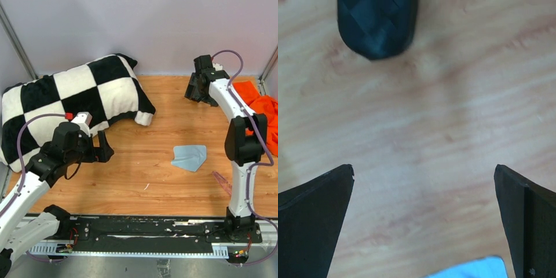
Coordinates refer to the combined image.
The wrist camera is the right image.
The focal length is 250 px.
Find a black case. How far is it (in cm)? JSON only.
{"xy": [376, 23], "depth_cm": 18.1}
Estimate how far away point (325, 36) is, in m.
0.220
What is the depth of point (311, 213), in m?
0.099
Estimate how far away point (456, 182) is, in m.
0.254
